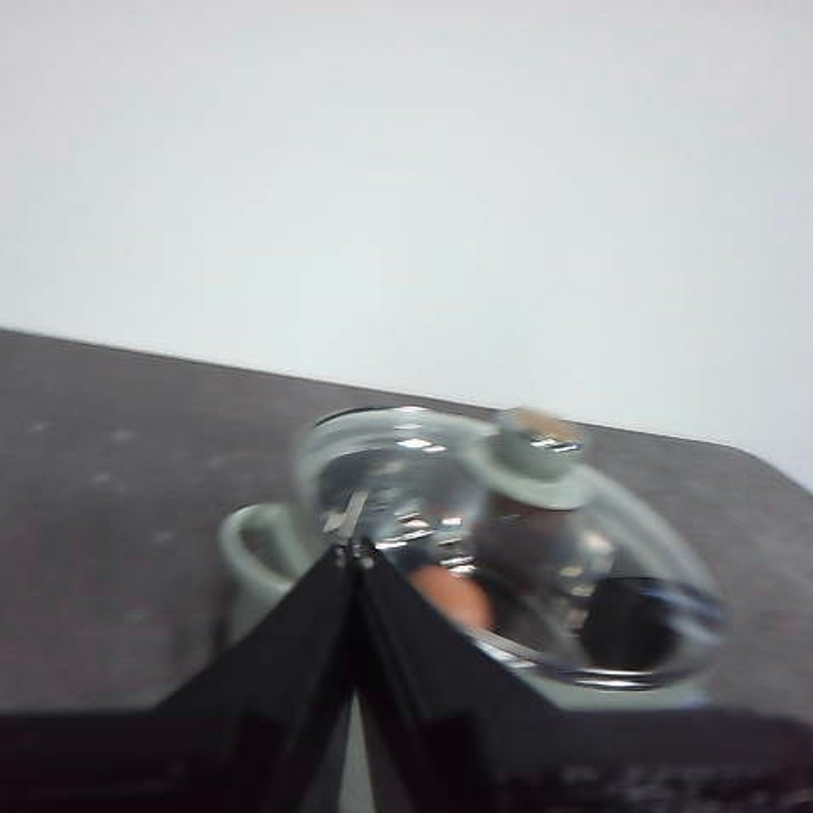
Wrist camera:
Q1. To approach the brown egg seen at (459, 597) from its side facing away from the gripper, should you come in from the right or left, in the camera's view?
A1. Right

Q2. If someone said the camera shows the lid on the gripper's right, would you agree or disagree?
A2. Agree

